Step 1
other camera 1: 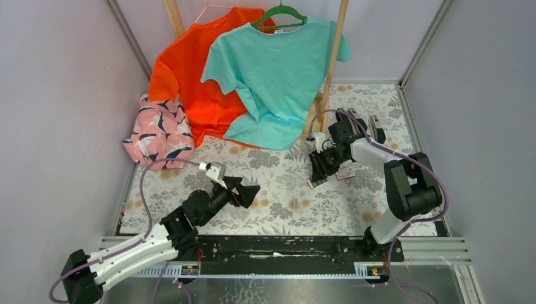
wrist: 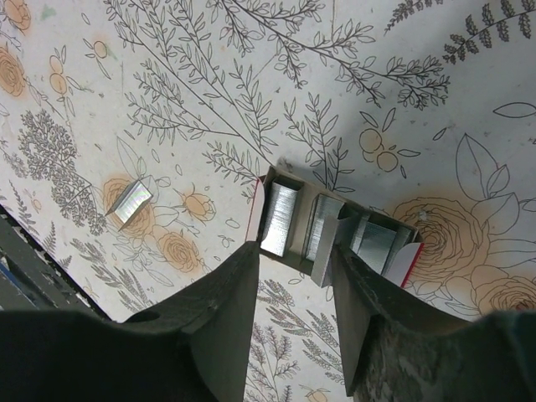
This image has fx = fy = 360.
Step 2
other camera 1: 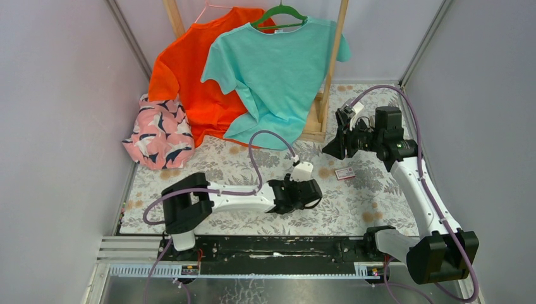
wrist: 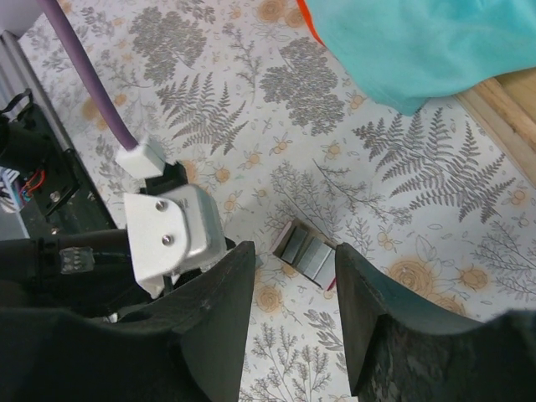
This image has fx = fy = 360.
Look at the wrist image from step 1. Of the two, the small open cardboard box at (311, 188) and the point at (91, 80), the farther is the point at (91, 80).
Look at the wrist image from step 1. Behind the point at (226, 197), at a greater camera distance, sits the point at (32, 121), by 0.05 metres.
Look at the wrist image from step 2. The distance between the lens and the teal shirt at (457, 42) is 0.29 metres.
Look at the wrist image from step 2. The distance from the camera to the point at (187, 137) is 0.47 metres.
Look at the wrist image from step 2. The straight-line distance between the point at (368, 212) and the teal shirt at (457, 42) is 0.17 metres.
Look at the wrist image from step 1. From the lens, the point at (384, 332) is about 0.06 metres away.
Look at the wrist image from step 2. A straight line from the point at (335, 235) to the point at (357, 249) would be 0.03 metres long.
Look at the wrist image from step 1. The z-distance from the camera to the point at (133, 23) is 0.17 metres.
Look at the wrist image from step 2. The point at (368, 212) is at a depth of 0.35 metres.
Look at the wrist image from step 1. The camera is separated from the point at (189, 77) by 0.17 metres.
